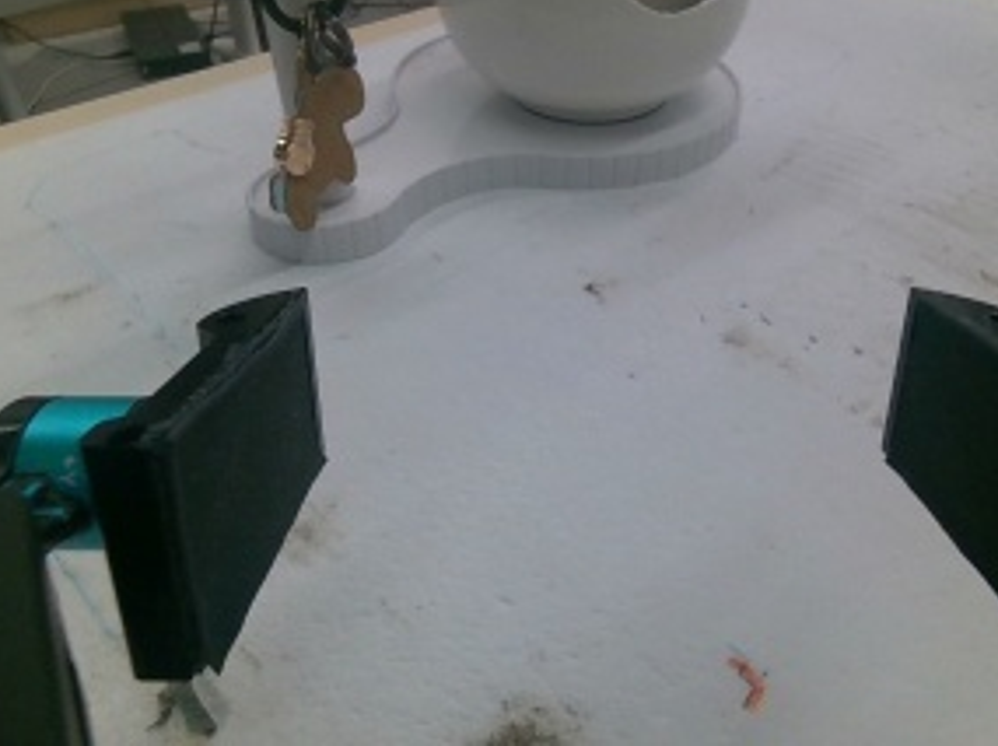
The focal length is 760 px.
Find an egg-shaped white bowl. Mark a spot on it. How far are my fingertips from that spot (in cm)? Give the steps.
Where the fingertips would meet: pixel (600, 376), depth: about 11.4 cm
Egg-shaped white bowl: pixel (590, 47), depth: about 28.9 cm
Forward = object depth - fingertip depth = 28.9 - 11.4 = 17.5 cm
Right of the fingertips: about 1.1 cm
Down from the fingertips: about -11.3 cm
Total distance = sqrt(forward^2 + right^2 + down^2) = sqrt(17.5^2 + 1.1^2 + (-11.3)^2) = 20.9 cm
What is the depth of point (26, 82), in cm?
184.1
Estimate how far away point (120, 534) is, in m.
0.068
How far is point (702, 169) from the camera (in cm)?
33.2
